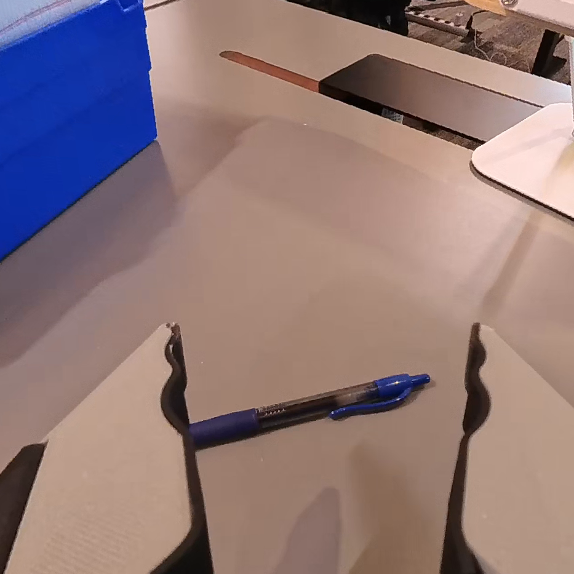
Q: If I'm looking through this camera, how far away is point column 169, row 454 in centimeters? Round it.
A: 8 cm from the camera.
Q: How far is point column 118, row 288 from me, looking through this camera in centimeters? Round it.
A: About 31 cm from the camera.
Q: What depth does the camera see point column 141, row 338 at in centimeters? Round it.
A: It's about 28 cm away.
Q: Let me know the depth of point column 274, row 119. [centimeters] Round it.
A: Around 47 cm.
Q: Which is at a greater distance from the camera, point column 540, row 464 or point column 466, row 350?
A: My answer is point column 466, row 350.
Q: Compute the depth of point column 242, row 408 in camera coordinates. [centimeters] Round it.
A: It's roughly 24 cm from the lens.
